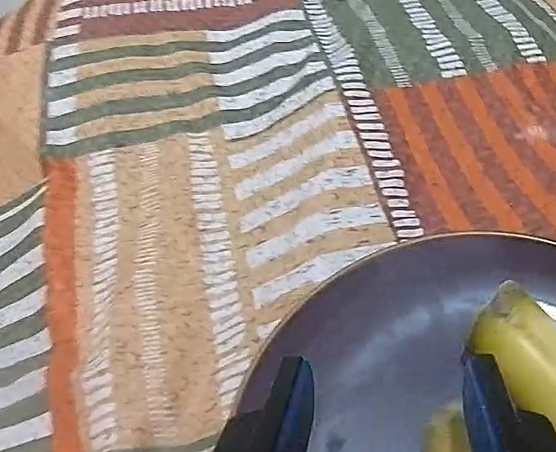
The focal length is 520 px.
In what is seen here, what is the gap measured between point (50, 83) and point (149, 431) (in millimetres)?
249

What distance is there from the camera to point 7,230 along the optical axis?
29.4 cm

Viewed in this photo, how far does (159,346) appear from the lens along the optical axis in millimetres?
228

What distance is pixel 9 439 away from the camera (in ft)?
0.718

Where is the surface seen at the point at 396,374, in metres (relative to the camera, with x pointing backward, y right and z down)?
(-0.188, 0.044, 0.057)

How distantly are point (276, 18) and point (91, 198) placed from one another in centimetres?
18.8

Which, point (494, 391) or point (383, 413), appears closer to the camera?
point (494, 391)

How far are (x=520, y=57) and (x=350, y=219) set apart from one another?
18.1cm

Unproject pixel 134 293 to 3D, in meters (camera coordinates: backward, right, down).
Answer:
(-0.250, -0.072, 0.033)

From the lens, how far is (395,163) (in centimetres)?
27.5

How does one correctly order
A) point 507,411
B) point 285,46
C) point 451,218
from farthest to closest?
point 285,46 → point 451,218 → point 507,411

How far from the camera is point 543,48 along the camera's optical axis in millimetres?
316

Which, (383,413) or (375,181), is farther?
(375,181)

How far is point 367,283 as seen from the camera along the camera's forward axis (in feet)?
0.682

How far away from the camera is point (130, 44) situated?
351 millimetres

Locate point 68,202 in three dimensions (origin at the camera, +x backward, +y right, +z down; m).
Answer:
(-0.293, -0.127, -0.014)

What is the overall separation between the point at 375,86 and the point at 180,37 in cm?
15.5

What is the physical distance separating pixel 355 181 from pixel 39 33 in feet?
0.918

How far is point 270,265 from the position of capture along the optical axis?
25.1 cm

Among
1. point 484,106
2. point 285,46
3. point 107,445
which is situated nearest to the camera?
point 107,445

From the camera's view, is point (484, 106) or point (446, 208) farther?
point (484, 106)

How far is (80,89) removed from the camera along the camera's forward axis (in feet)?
1.080

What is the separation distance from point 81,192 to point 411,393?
220mm
